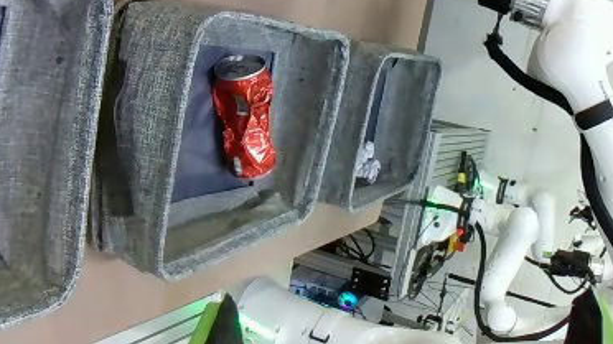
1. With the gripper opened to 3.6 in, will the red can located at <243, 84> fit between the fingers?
Yes
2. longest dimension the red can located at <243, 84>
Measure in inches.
5.0 in
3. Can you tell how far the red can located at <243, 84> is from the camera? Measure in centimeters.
55.0 cm
